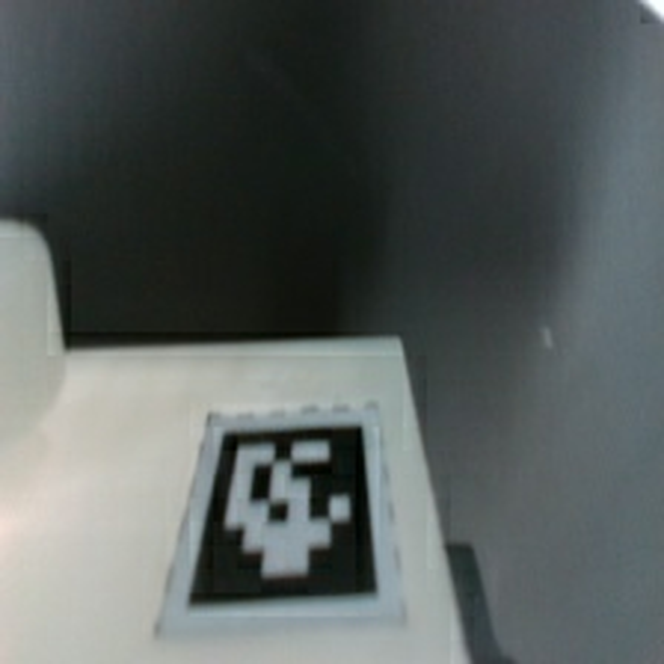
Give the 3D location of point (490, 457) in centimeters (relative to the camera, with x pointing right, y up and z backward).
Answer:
(3.6, -1.7, -10.9)

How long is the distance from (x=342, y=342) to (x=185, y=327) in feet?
0.11

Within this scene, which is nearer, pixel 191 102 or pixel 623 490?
pixel 191 102

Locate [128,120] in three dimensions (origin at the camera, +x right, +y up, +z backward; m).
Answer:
(-0.039, 0.022, -0.089)

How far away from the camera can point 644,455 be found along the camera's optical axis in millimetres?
111

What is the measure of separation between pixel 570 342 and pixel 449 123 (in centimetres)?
4.0

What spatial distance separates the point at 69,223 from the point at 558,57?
0.10 m

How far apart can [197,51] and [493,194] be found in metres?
0.06

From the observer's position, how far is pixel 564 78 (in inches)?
3.58

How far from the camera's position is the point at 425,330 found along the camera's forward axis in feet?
0.33

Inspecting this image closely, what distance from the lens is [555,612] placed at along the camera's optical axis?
4.75 inches

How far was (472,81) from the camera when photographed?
9.0 centimetres

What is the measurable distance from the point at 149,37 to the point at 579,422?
0.335ft

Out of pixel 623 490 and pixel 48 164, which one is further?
pixel 623 490

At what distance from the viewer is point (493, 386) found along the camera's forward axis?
4.15 inches

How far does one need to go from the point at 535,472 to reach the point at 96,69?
0.10 m

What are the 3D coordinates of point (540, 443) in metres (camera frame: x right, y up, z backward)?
(0.047, -0.015, -0.109)

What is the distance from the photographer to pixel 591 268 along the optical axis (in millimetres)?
100

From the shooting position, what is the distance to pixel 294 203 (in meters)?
0.09

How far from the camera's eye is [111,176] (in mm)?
91
